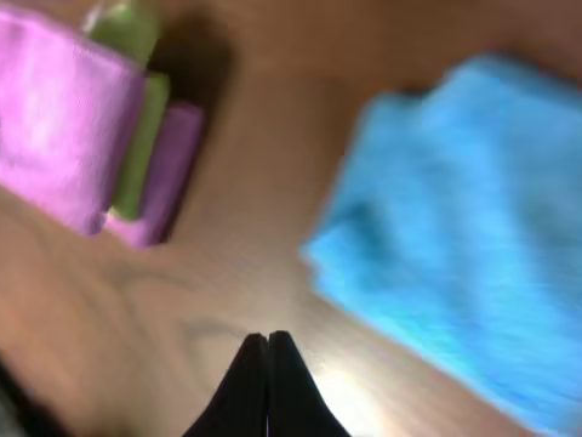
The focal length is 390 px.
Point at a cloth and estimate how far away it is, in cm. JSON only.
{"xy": [485, 205], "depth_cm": 18.8}
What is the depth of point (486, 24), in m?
0.223
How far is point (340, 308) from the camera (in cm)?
25.2
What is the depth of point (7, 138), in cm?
27.6
